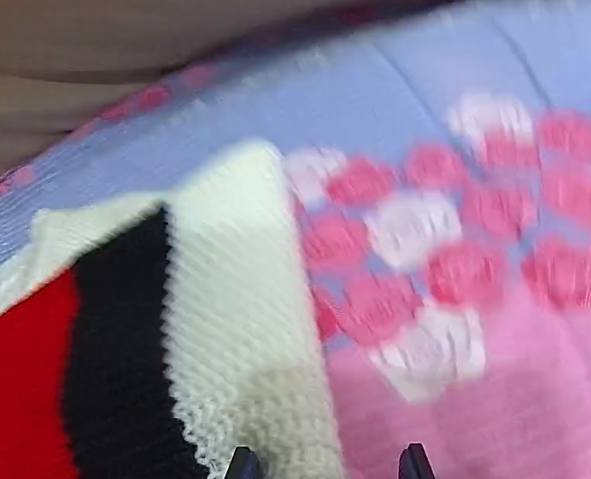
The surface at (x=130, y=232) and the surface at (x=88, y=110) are 26.9 cm apart.
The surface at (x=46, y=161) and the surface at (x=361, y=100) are 28.4 cm apart.
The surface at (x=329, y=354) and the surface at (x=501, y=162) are 10.8 cm apart.
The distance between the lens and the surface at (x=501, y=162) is 18.6 cm.
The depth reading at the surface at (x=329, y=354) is 15.3 cm.
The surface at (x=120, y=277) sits 19.9 cm from the camera.
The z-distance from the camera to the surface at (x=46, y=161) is 38.2 cm.
